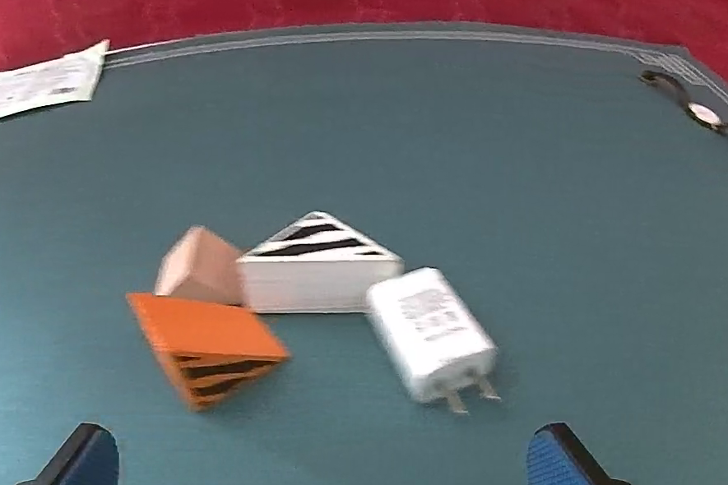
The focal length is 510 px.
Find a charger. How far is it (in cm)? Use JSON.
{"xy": [439, 350], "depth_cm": 16.6}
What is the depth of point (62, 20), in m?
0.408
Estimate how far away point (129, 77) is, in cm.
37.8
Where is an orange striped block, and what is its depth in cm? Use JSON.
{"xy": [210, 350], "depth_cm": 16.2}
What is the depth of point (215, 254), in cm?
21.3
